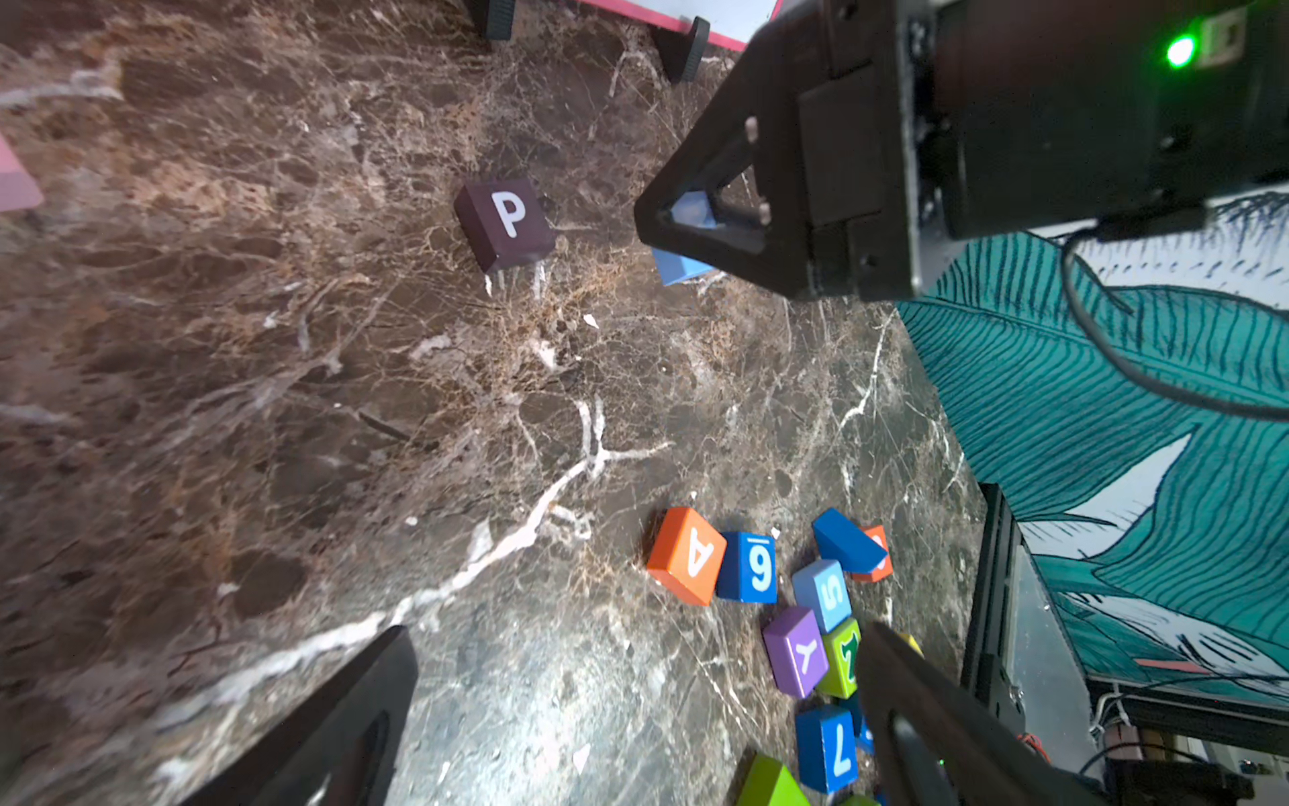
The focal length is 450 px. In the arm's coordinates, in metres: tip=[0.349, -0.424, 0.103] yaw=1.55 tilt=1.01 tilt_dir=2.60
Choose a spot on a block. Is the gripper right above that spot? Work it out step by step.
Block: at (687, 555)
Spot straight below the gripper: (486, 618)
Gap right in the picture ≈ 0.081 m
Gap up in the picture ≈ 0.021 m
Picture right, in the arm's axes = (cos(yaw), sin(yaw)) = (cos(1.55), sin(1.55)) = (0.021, 1.000)
Picture up, in the arm's axes = (-sin(yaw), cos(yaw)) = (-1.000, 0.021)
Move = gap right × picture right + gap up × picture up = 0.081 × (0.021, 1.000) + 0.021 × (-1.000, 0.021) = (-0.019, 0.081) m
Target = tip + move = (0.349, -0.424) + (-0.019, 0.081) = (0.330, -0.343) m
Length of the move = √((-0.019)² + 0.081²) = 0.083 m
Lined up (within 0.02 m)? 0.083 ≥ 0.02, so no
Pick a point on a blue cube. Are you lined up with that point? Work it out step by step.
Blue cube: at (821, 580)
Spot straight below the gripper: (486, 618)
Gap right in the picture ≈ 0.185 m
Gap up in the picture ≈ 0.010 m
Picture right, in the arm's axes = (cos(yaw), sin(yaw)) = (cos(1.55), sin(1.55)) = (0.021, 1.000)
Picture up, in the arm's axes = (-sin(yaw), cos(yaw)) = (-1.000, 0.021)
Move = gap right × picture right + gap up × picture up = 0.185 × (0.021, 1.000) + 0.010 × (-1.000, 0.021) = (-0.006, 0.185) m
Target = tip + move = (0.349, -0.424) + (-0.006, 0.185) = (0.343, -0.239) m
Length of the move = √((-0.006)² + 0.185²) = 0.185 m
Lined up (within 0.02 m)? 0.185 ≥ 0.02, so no
